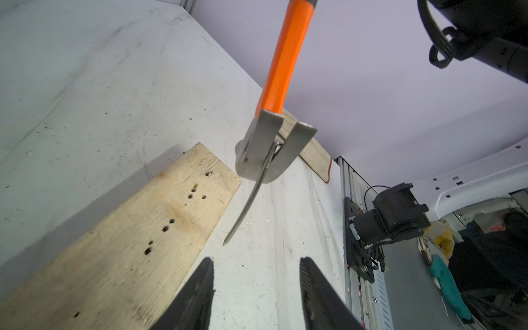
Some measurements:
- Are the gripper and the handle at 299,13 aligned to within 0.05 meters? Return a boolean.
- false
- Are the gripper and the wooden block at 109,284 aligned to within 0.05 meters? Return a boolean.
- false
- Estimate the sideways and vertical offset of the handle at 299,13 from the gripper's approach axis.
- It's 24 millimeters right and 113 millimeters up in the gripper's frame.
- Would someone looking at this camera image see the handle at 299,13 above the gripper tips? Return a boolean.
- True.
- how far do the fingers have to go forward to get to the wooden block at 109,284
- 17 millimeters forward.
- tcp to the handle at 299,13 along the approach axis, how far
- It's 74 millimeters.
